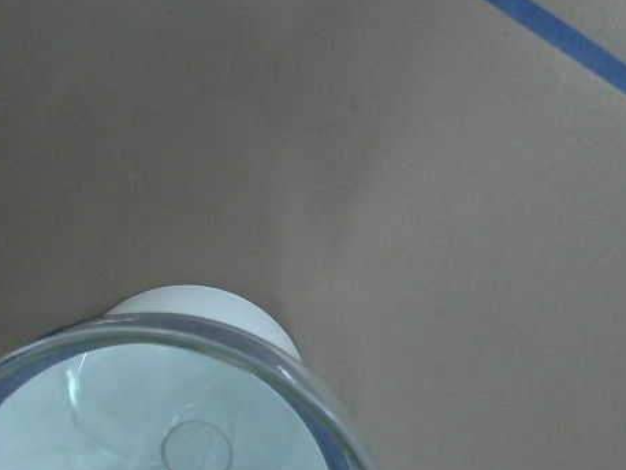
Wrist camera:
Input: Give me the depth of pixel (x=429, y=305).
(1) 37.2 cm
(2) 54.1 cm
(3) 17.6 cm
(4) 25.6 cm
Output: (4)
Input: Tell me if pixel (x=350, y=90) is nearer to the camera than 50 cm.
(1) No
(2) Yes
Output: (2)
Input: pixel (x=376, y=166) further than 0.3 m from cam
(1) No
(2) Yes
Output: (1)
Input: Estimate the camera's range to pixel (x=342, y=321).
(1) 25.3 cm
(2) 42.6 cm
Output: (1)
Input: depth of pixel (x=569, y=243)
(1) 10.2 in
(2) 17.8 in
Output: (1)
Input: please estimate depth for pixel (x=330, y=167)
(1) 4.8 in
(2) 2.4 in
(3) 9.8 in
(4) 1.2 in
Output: (3)
